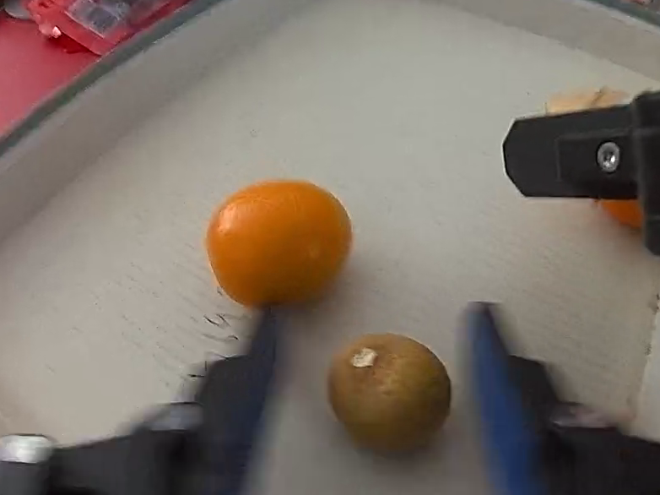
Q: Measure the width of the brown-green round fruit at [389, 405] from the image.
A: 2.6 centimetres
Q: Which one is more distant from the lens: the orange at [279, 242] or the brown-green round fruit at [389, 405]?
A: The orange
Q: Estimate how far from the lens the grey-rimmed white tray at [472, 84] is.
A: 22.0 centimetres
